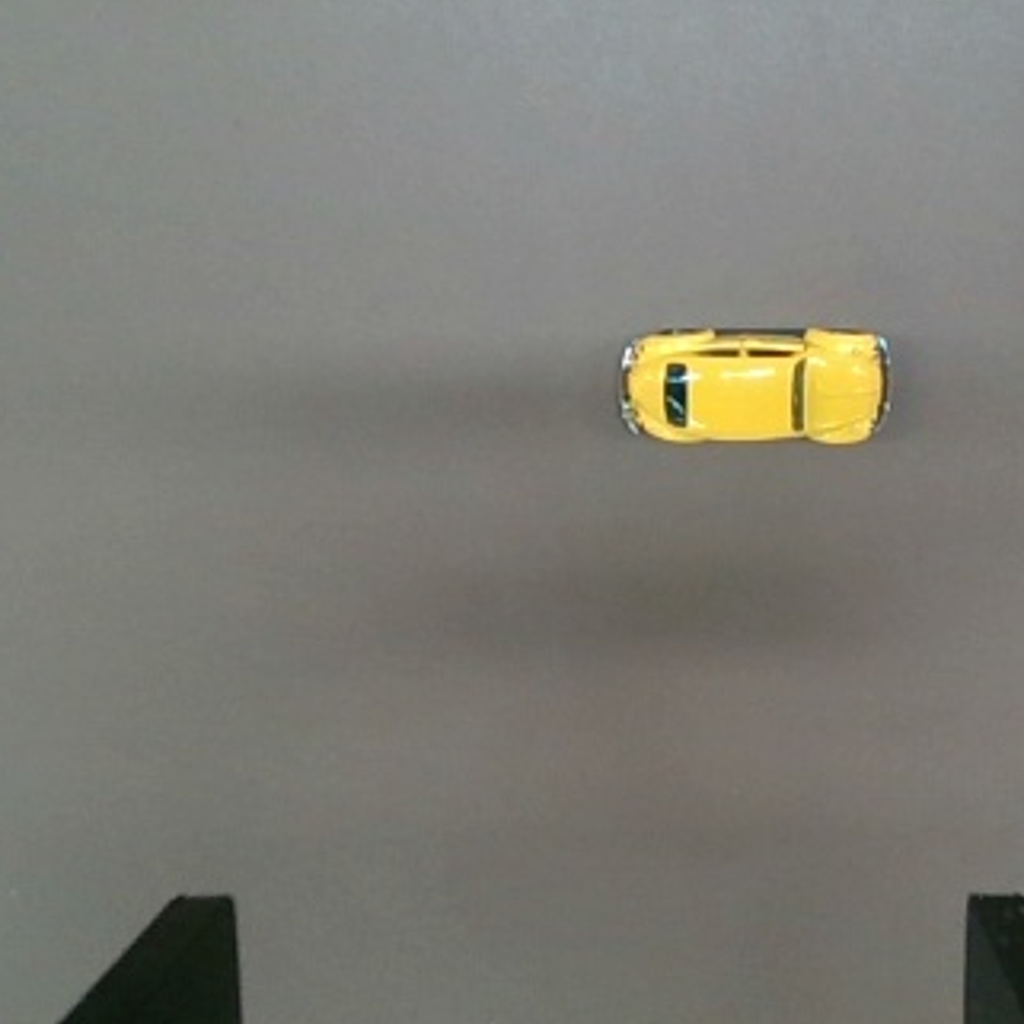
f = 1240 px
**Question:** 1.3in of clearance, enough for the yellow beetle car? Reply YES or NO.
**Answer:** NO.

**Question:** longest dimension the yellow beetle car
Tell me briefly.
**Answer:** Probably 4in.

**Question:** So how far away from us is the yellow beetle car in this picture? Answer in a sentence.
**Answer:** The yellow beetle car sits about 20in away.

